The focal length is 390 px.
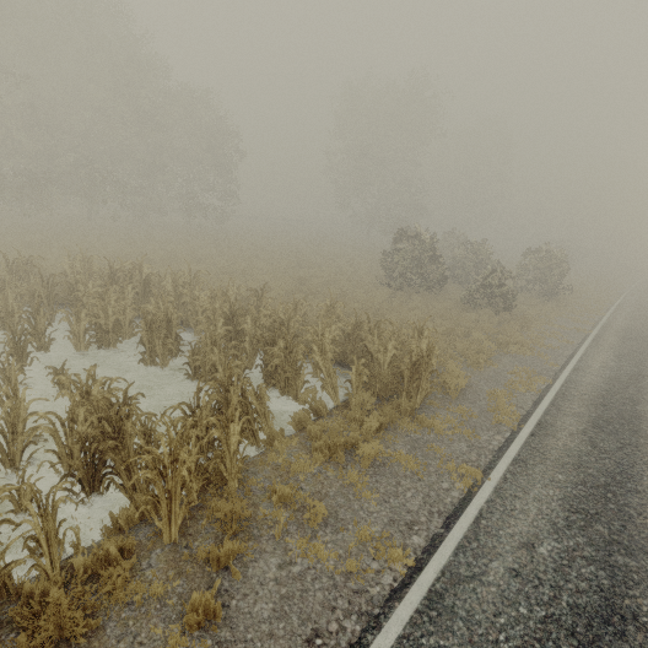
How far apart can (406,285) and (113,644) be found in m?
21.2

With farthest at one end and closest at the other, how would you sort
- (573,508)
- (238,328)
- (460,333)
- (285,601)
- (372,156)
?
(372,156) > (460,333) > (238,328) > (573,508) > (285,601)

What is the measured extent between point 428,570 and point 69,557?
15.5ft

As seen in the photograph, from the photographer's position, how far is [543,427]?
30.8 feet

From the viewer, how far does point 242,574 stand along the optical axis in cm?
491

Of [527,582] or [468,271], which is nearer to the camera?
[527,582]

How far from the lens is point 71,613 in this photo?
13.1ft

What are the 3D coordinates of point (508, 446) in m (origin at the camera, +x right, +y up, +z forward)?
(3.94, -2.62, 8.48)

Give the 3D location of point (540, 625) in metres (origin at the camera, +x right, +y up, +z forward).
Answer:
(2.53, -3.54, 4.64)

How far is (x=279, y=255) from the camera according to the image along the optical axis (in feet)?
96.0

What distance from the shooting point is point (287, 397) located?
32.7 feet

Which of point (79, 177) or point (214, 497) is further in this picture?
point (79, 177)

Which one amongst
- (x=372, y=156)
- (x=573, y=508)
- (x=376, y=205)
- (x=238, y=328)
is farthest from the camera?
(x=376, y=205)

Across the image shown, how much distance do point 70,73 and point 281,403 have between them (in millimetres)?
31819

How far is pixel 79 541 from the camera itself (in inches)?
200

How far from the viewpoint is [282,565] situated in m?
5.13

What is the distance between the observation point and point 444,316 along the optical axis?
17592mm

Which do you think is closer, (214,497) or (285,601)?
(285,601)

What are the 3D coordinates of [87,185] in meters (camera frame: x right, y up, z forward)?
(-16.43, 9.57, 26.92)

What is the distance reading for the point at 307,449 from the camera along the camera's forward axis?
7.58 meters
